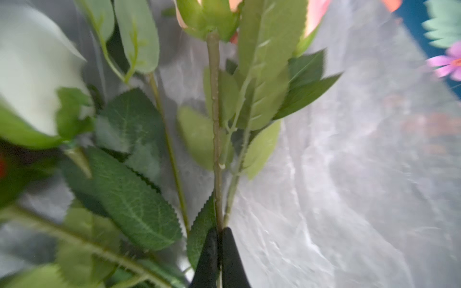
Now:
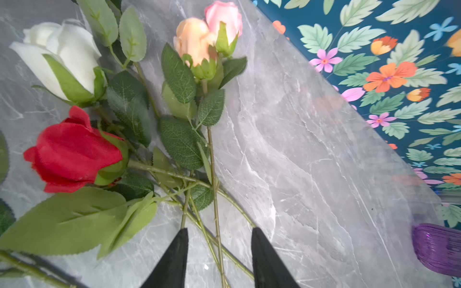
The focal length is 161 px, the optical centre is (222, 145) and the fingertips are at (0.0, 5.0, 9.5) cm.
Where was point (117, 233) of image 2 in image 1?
out of view
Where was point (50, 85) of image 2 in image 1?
out of view
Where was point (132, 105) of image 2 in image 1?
[136, 156]
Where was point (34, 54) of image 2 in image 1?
out of view
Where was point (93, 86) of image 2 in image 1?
[54, 123]
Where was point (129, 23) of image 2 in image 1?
[129, 4]
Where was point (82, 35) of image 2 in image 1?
[39, 23]
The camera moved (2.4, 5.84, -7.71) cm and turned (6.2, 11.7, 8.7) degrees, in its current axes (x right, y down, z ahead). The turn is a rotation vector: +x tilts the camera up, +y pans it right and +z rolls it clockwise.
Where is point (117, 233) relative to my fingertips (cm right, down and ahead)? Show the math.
Same point in image 1: out of view, so can't triangulate
Depth: about 13.6 cm
Right of the camera: about -8.9 cm
Down from the camera: about 7.0 cm
From the fingertips = (right, down, depth) - fingertips = (-8.9, 7.0, 13.6) - (0.0, 5.0, 9.5) = (-8.9, 2.0, 4.1) cm
Between the fingers? no
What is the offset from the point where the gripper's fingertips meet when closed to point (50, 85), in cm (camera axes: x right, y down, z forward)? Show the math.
Same point in image 1: out of view, so can't triangulate
Depth: about 12.8 cm
Right of the camera: about -13.8 cm
Down from the camera: about -4.5 cm
From the fingertips = (right, down, depth) - fingertips = (-13.8, -4.5, 12.8) - (0.0, 5.0, 9.5) = (-13.8, -9.5, 3.3) cm
Between the fingers? no
